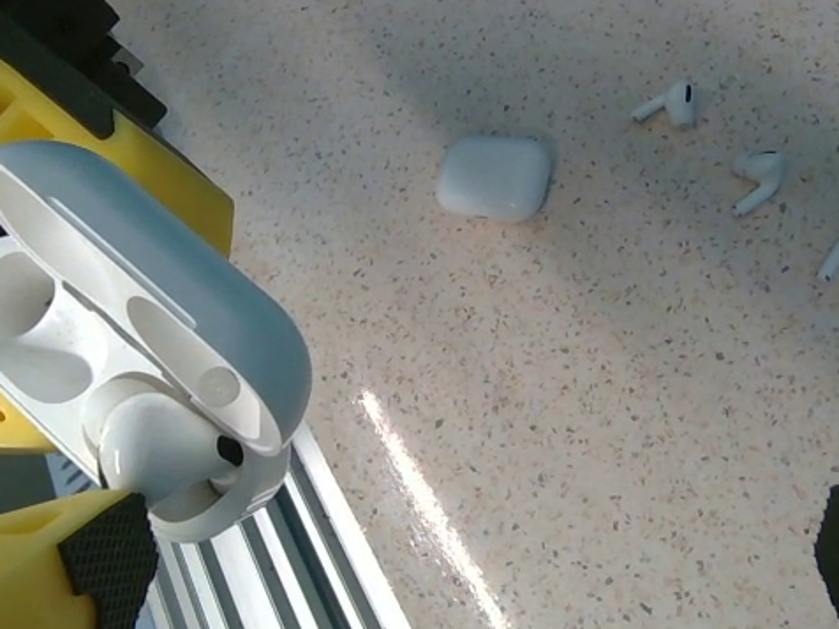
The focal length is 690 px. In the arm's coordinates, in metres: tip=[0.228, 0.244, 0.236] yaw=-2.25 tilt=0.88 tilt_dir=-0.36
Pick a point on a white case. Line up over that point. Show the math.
White case: pixel (104, 303)
Going straight down, the gripper lands at: (671, 524)
Gap right in the image ≈ -0.049 m
Gap up in the image ≈ 0.030 m
Image right, in the arm's axes = (cos(yaw), sin(yaw)) = (cos(-2.25), sin(-2.25)) = (-0.628, -0.778)
Image up, in the arm's axes = (-sin(yaw), cos(yaw)) = (0.778, -0.628)
Move = gap right × image right + gap up × image up = -0.049 × (-0.628, -0.778) + 0.030 × (0.778, -0.628) = (0.054, 0.019) m
New position = tip + move = (0.228, 0.244) + (0.054, 0.019) = (0.282, 0.263) m
Distance to move = √(0.054² + 0.019²) = 0.057 m
Already lined up (within 0.02 m)? 0.057 ≥ 0.02, so no
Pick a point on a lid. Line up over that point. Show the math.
Lid: pixel (140, 268)
Going straight down, the gripper lands at: (671, 524)
Gap right in the image ≈ -0.035 m
Gap up in the image ≈ 0.031 m
Image right, in the arm's axes = (cos(yaw), sin(yaw)) = (cos(-2.25), sin(-2.25)) = (-0.628, -0.778)
Image up, in the arm's axes = (-sin(yaw), cos(yaw)) = (0.778, -0.628)
Move = gap right × image right + gap up × image up = -0.035 × (-0.628, -0.778) + 0.031 × (0.778, -0.628) = (0.046, 0.008) m
New position = tip + move = (0.228, 0.244) + (0.046, 0.008) = (0.274, 0.252) m
Distance to move = √(0.046² + 0.008²) = 0.047 m
Already lined up (within 0.02 m)? 0.047 ≥ 0.02, so no
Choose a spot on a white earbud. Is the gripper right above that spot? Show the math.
White earbud: pixel (765, 164)
Going straight down, the gripper lands at: (671, 524)
Gap right in the image ≈ 0.058 m
Gap up in the image ≈ 0.151 m
Image right, in the arm's axes = (cos(yaw), sin(yaw)) = (cos(-2.25), sin(-2.25)) = (-0.628, -0.778)
Image up, in the arm's axes = (-sin(yaw), cos(yaw)) = (0.778, -0.628)
Move = gap right × image right + gap up × image up = 0.058 × (-0.628, -0.778) + 0.151 × (0.778, -0.628) = (0.081, -0.140) m
New position = tip + move = (0.228, 0.244) + (0.081, -0.140) = (0.309, 0.104) m
Distance to move = √(0.081² + (-0.140)²) = 0.162 m
Lined up (within 0.02 m)? 0.162 ≥ 0.02, so no
